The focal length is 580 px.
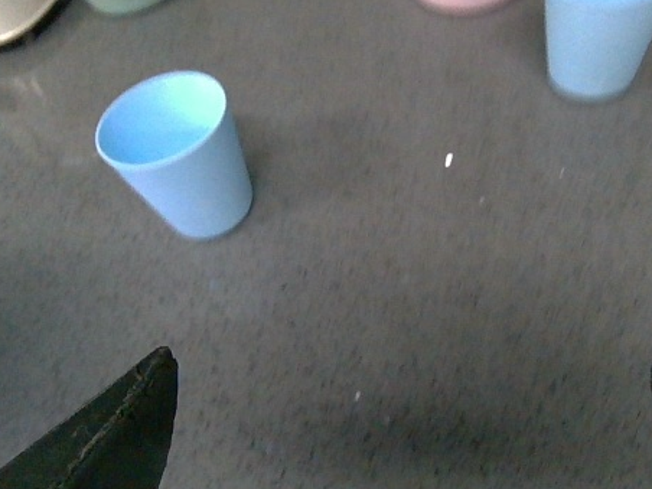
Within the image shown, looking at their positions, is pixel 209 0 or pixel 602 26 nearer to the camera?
pixel 602 26

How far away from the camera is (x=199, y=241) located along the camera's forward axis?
37.8cm

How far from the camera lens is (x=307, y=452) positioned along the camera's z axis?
0.937ft

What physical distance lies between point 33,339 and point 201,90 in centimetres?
18.5

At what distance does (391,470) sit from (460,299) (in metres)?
0.097

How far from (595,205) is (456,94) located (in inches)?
5.16

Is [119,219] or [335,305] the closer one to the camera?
[335,305]

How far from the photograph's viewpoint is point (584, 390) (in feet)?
0.882

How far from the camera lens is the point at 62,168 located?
1.493 feet

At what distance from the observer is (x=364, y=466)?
0.902 ft

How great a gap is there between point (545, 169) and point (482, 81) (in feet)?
0.307

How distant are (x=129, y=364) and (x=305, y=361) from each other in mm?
105

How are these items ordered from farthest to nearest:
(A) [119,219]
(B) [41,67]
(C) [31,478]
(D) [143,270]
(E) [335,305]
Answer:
(B) [41,67] → (A) [119,219] → (D) [143,270] → (E) [335,305] → (C) [31,478]

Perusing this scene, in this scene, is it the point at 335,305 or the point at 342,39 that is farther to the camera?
the point at 342,39

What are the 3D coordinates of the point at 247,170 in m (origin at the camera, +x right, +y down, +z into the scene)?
(-0.050, -0.047, 0.372)

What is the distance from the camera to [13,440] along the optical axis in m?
0.329

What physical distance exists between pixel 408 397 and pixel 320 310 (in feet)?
0.234

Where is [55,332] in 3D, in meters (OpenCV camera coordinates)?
(-0.166, 0.054, 0.364)

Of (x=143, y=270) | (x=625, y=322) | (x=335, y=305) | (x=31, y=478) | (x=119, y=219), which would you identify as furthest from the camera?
(x=119, y=219)

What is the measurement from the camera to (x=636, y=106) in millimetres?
357

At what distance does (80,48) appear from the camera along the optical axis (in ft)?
1.809

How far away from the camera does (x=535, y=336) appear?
289 mm

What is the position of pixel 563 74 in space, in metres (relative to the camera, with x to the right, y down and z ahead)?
(0.160, -0.115, 0.374)
